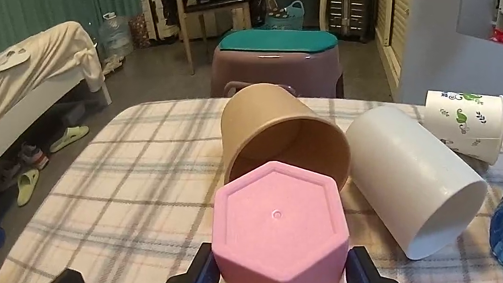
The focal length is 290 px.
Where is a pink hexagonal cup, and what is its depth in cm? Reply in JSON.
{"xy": [279, 225], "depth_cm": 10.2}
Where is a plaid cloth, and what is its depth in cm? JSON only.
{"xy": [127, 217], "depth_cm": 22.7}
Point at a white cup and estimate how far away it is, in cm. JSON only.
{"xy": [422, 191], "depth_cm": 15.3}
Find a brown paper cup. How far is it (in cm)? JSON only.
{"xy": [266, 125], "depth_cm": 16.6}
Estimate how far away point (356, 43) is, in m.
2.07
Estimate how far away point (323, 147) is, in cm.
22.1
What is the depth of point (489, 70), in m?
0.95
